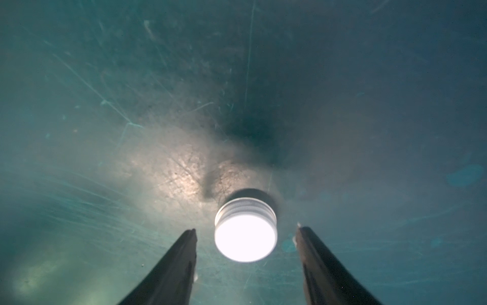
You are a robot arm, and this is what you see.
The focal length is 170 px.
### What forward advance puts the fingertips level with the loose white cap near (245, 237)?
7 millimetres

